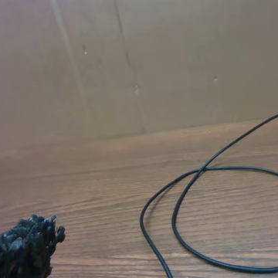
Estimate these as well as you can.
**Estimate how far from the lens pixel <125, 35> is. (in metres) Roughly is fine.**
0.57 metres

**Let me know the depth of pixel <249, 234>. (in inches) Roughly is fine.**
12 inches

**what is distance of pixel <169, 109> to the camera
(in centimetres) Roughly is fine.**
62 centimetres

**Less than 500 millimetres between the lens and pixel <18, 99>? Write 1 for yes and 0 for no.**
0

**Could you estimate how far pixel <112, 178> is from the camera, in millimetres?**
498 millimetres

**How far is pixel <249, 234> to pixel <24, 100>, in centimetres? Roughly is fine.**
64 centimetres

